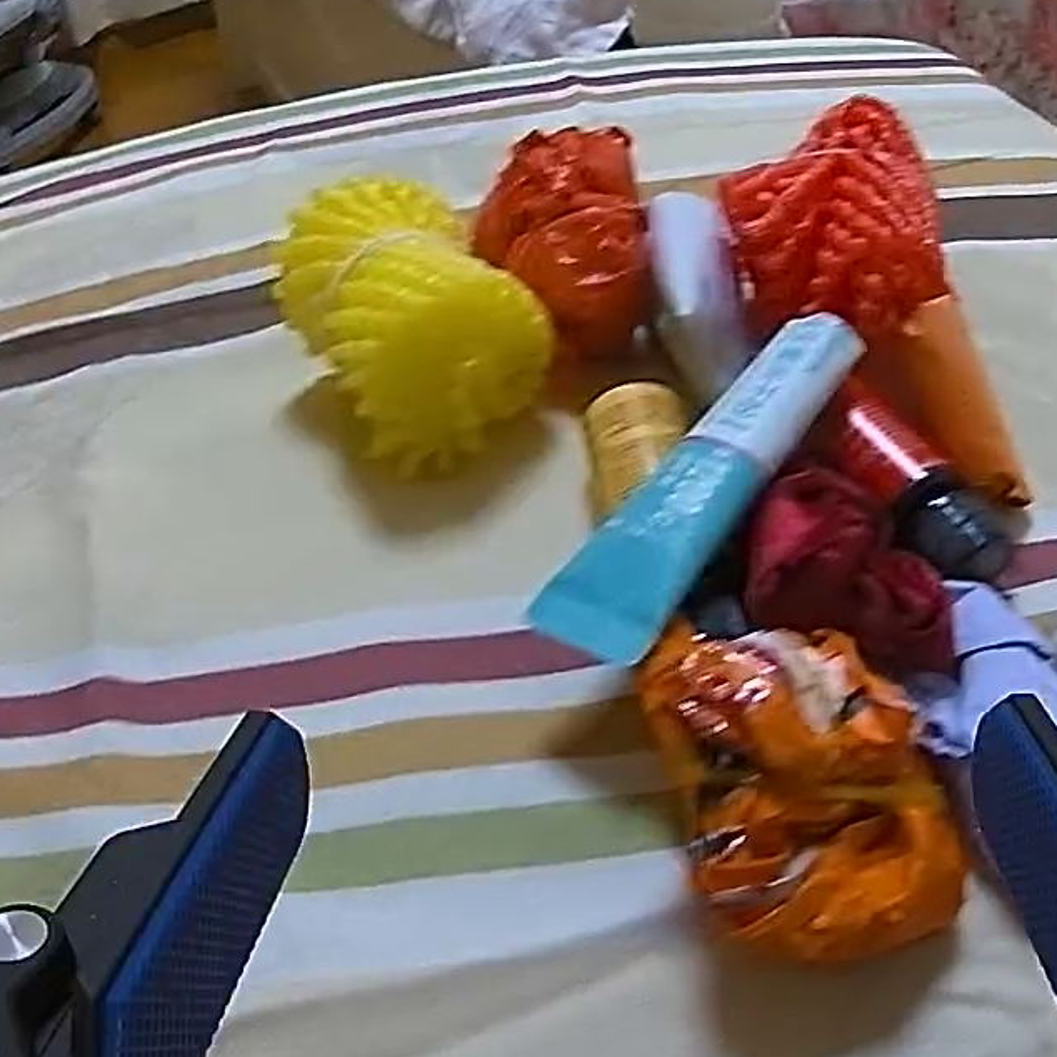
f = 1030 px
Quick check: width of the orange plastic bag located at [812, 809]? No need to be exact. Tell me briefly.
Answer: It measures about 4 cm.
